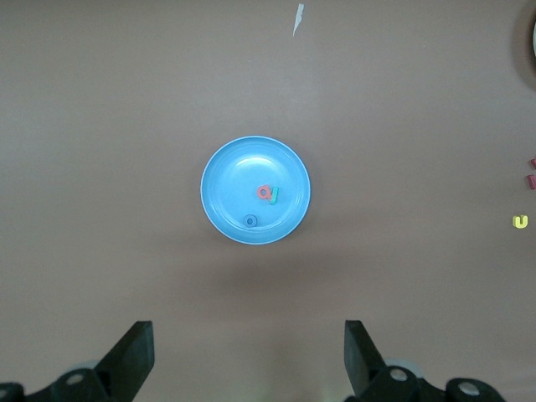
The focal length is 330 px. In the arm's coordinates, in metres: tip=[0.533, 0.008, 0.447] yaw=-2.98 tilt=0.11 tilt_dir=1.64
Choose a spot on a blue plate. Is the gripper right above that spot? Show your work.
Blue plate: at (255, 184)
Where the gripper would land: (267, 191)
Gap right in the image ≈ -0.021 m
Gap up in the image ≈ 0.014 m
Image right, in the arm's axes = (cos(yaw), sin(yaw)) = (cos(-2.98), sin(-2.98)) = (-0.987, -0.161)
Image up, in the arm's axes = (-sin(yaw), cos(yaw)) = (0.161, -0.987)
Move = gap right × image right + gap up × image up = -0.021 × (-0.987, -0.161) + 0.014 × (0.161, -0.987) = (0.023, -0.010) m
Target = tip + move = (0.533, 0.008) + (0.023, -0.010) = (0.556, -0.002) m
Distance to move = √(0.023² + (-0.010)²) = 0.025 m
Lined up (within 0.02 m)? 0.025 ≥ 0.02, so no
